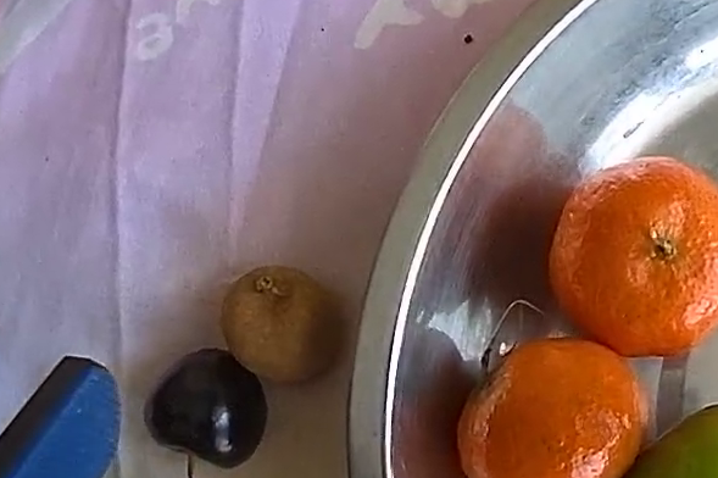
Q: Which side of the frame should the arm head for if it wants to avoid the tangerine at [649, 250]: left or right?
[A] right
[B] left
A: B
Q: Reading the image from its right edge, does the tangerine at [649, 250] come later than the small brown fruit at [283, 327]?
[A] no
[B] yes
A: A
